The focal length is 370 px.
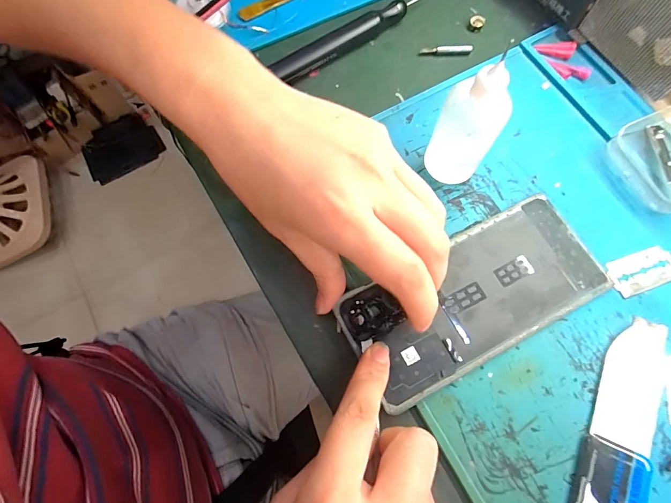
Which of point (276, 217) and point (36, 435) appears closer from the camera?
point (276, 217)

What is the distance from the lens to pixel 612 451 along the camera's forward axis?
0.638 ft

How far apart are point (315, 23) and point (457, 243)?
21.2 centimetres

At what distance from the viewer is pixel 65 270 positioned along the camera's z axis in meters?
1.06

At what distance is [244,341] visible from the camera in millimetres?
426

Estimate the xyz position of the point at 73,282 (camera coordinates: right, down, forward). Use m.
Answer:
(-0.753, 0.090, 1.056)

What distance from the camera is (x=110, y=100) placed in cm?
107.9

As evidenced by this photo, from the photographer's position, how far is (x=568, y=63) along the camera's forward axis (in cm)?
27.2

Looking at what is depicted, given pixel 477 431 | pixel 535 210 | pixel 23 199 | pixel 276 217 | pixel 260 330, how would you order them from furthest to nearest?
pixel 23 199, pixel 260 330, pixel 535 210, pixel 477 431, pixel 276 217

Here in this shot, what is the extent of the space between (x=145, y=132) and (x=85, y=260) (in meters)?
0.43

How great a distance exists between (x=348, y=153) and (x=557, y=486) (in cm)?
20.1

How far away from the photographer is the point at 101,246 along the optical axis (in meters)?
1.10

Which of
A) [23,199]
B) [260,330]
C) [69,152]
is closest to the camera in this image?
[260,330]

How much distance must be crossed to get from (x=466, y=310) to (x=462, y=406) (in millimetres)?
54

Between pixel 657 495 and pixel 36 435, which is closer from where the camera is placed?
pixel 657 495

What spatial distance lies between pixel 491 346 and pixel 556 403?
45mm

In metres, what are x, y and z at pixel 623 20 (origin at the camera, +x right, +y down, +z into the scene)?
(0.198, -0.159, 0.253)

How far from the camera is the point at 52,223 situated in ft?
3.50

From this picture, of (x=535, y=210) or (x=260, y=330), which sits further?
(x=260, y=330)

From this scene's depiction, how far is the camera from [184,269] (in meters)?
1.11

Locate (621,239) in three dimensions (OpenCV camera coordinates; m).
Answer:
(0.181, -0.008, 0.232)

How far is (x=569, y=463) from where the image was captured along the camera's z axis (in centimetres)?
19.4

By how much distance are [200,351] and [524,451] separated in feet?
1.12
